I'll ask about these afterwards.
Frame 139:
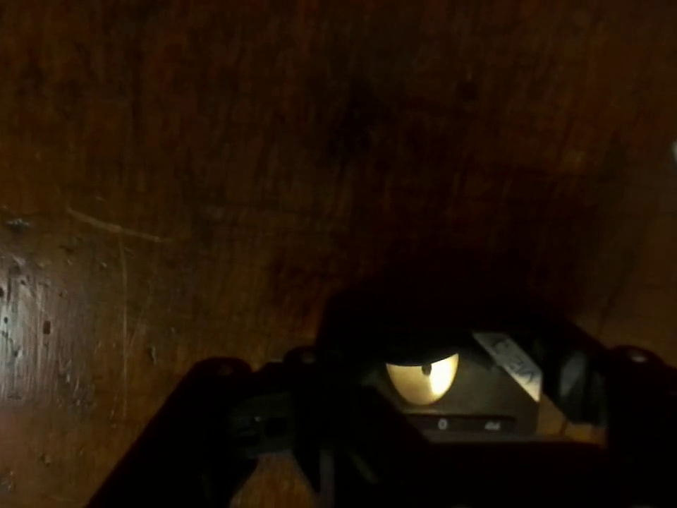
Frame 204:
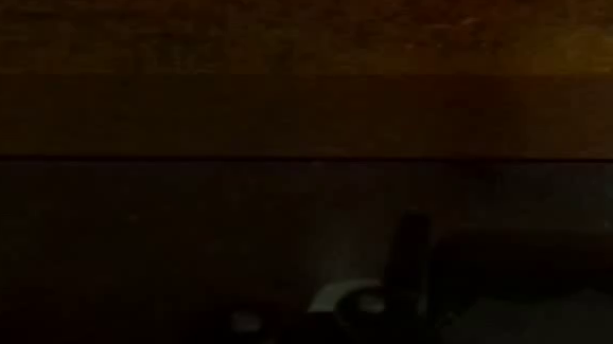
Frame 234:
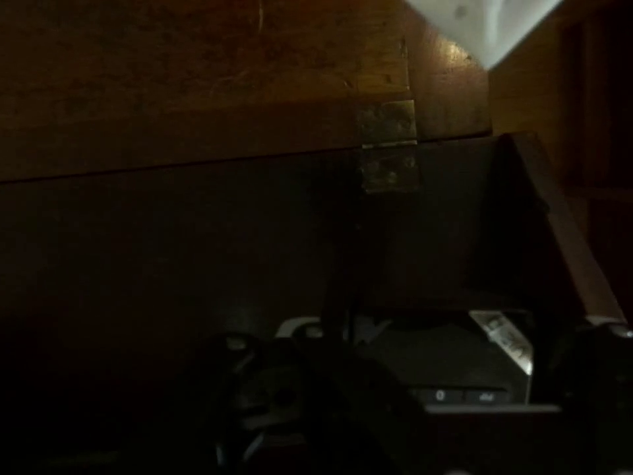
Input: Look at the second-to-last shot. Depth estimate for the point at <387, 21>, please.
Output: Roughly 12.8 inches
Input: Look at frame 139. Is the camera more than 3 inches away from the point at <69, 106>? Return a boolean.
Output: True
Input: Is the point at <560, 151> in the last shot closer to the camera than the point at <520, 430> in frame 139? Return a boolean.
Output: False
